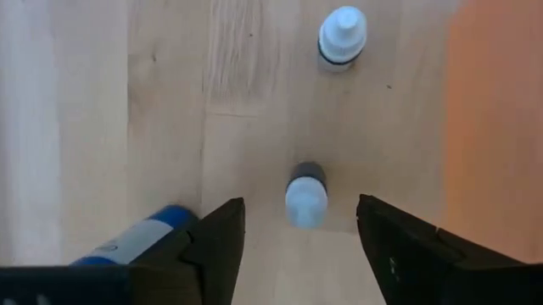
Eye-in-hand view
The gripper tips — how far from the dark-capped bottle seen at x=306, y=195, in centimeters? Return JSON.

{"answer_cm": 0.5}

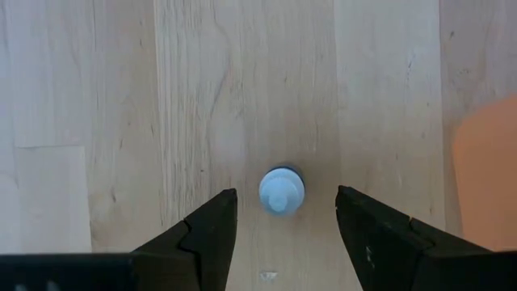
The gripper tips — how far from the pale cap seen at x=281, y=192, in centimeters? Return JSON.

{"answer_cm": 2.1}

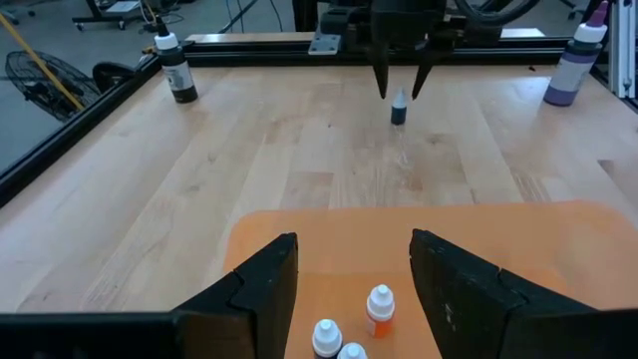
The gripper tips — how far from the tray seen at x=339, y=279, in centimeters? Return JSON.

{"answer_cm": 15.8}

